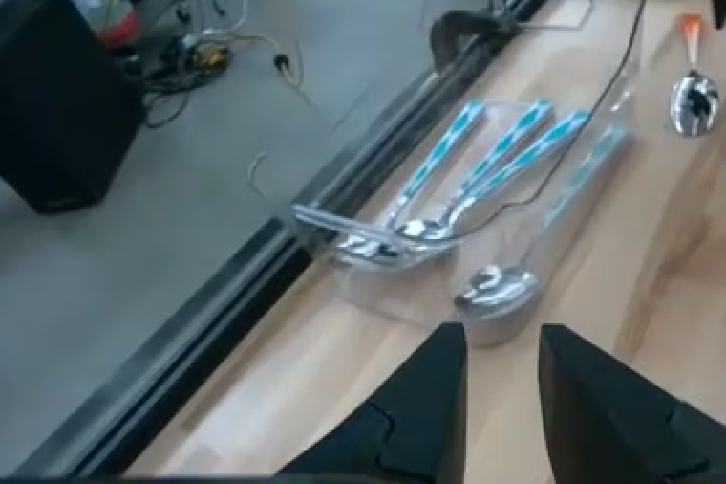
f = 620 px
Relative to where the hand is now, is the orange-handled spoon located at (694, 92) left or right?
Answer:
right
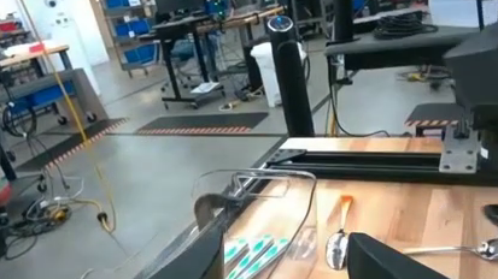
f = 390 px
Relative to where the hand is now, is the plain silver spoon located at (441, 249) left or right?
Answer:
right
